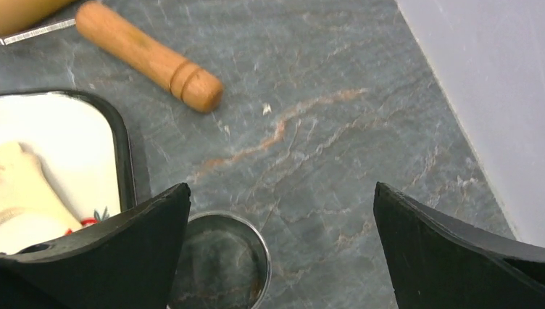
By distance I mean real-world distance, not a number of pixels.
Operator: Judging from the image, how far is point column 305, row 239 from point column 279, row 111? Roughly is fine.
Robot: 105 mm
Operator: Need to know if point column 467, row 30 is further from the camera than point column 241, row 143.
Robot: Yes
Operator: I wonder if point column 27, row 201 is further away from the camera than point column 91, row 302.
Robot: Yes
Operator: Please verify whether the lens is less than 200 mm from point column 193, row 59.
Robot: No
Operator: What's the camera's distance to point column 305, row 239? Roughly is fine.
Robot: 215 mm
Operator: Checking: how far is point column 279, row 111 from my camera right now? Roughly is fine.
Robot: 259 mm
